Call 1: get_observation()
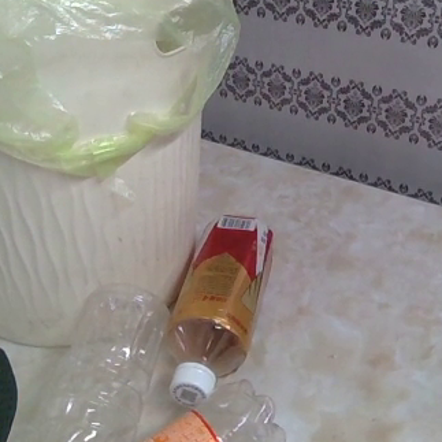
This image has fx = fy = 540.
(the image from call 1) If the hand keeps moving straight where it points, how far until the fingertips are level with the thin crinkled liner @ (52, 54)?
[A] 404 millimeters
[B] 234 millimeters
B
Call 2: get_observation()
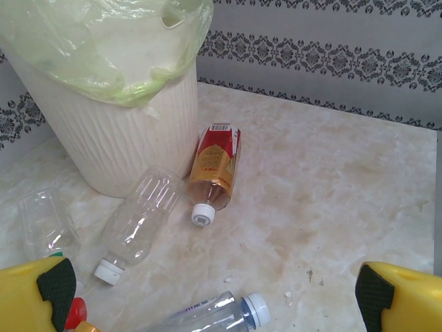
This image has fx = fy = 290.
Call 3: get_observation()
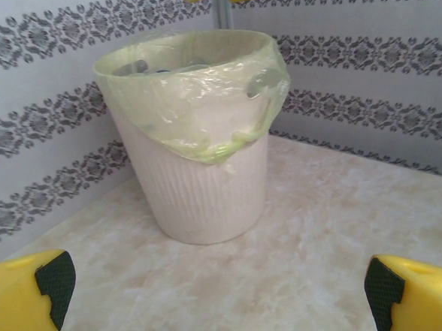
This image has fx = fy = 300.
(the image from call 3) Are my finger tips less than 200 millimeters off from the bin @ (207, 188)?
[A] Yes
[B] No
B
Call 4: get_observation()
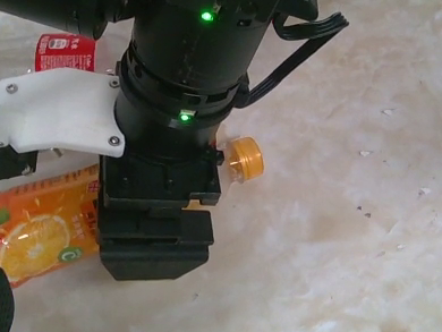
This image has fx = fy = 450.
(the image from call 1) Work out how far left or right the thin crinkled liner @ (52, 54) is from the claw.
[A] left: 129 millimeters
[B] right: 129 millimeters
A
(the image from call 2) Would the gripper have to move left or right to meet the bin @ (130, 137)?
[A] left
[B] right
A
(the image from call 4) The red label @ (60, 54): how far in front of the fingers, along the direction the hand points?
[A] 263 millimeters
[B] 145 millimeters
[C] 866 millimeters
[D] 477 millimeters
A
